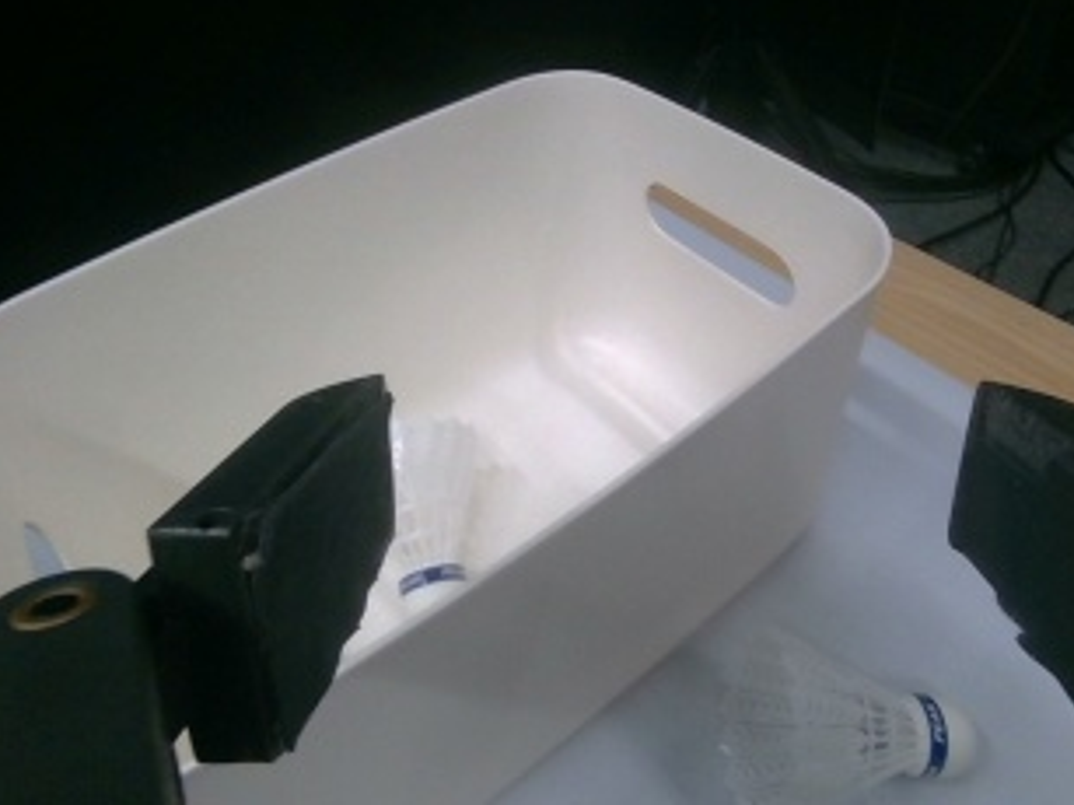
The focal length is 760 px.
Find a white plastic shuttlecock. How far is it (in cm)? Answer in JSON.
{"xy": [827, 733], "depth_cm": 22.9}
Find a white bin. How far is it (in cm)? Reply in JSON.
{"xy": [456, 260], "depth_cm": 34.0}
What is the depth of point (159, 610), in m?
0.063
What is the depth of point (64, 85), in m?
0.893
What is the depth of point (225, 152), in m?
1.045
